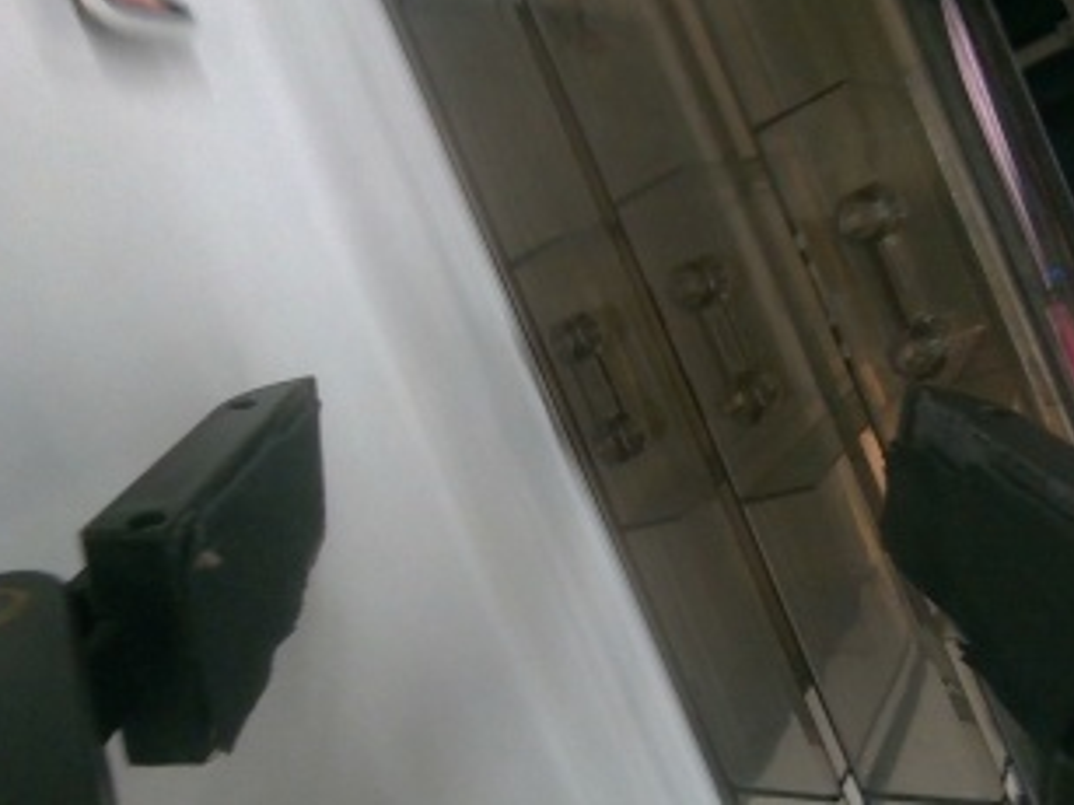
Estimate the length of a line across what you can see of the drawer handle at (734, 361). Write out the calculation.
Real size ≈ 3.5 cm
Opposite edges: (690, 265), (761, 417)
Apparent size = √((761 - 690)² + (417 - 265)²) = 168 px
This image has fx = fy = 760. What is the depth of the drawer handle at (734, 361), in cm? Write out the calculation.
Depth = focal length × real size / apparent size = 760 × 3.5 / 168 = 15.8 cm
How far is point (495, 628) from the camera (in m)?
0.159
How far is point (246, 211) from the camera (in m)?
0.145
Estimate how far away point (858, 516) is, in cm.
15.4
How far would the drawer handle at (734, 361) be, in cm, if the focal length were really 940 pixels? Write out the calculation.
Depth = focal length × real size / apparent size = 940 × 3.5 / 168 = 19.6 cm
